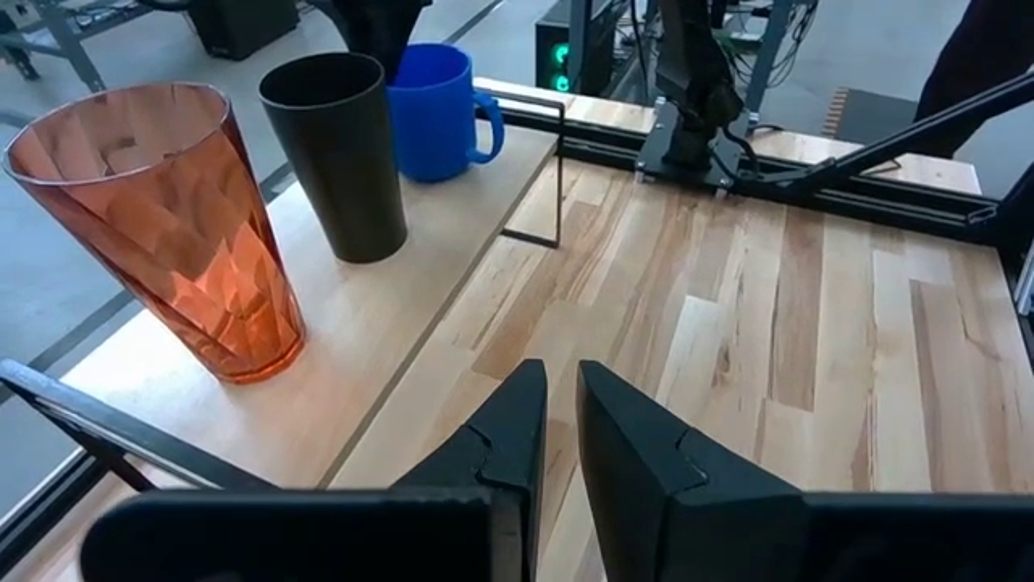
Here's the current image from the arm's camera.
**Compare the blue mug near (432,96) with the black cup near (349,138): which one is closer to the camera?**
the black cup

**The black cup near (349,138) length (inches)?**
approximately 5.5 in

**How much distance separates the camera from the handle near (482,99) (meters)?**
approximately 0.423 m

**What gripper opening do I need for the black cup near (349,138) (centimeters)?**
approximately 6.3 cm

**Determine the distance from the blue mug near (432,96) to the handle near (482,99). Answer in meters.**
approximately 0.046 m

